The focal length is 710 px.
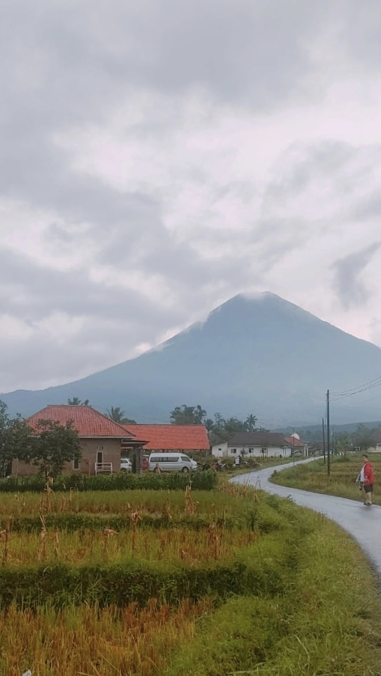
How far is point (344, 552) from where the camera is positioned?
1077 cm

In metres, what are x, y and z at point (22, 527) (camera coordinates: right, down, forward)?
(-3.37, 3.83, 14.22)

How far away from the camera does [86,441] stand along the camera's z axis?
148 feet

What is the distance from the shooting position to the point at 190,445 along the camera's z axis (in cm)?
6761

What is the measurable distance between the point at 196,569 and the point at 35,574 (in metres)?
1.97

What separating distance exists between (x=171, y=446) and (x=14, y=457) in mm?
34917

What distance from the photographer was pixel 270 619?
6333mm

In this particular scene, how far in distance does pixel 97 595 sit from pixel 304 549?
11.1 ft

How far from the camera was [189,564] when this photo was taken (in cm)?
874

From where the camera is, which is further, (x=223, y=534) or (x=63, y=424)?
(x=63, y=424)

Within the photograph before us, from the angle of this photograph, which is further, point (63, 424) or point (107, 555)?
point (63, 424)

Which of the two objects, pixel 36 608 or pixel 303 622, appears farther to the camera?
pixel 36 608

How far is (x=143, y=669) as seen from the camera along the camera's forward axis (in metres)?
5.30

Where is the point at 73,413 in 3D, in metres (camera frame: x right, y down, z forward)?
(-7.87, 5.23, 48.09)

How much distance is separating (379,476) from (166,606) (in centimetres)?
3710

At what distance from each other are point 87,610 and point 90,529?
6468 millimetres

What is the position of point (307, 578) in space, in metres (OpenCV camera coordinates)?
(1.40, 2.90, 8.38)

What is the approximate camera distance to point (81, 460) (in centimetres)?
3840

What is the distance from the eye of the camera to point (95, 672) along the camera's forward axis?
17.1ft

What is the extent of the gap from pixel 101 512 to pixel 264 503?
4.07 meters

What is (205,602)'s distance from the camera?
311 inches

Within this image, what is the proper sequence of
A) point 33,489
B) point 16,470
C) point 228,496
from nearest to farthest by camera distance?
point 228,496 < point 33,489 < point 16,470

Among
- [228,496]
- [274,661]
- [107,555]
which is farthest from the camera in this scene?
[228,496]
